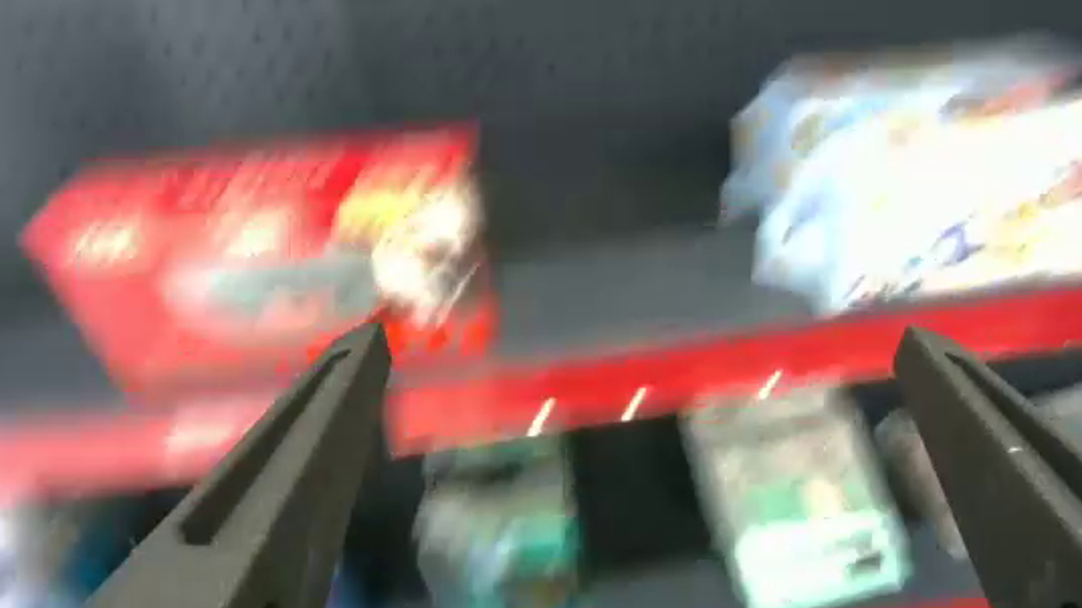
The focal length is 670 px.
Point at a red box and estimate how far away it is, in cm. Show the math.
Position in the image: (219, 255)
Edges: (54, 286), (479, 241)
Size in the image = √((479 − 54)² + (286 − 241)²) = 427 px
Physical size ≈ 24.2 cm
Depth = focal length × physical size / size in the image = 670 × 24.2 / 427 = 38.0 cm
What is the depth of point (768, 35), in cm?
53.5
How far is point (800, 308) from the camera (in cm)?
45.4
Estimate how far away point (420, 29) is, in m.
0.509
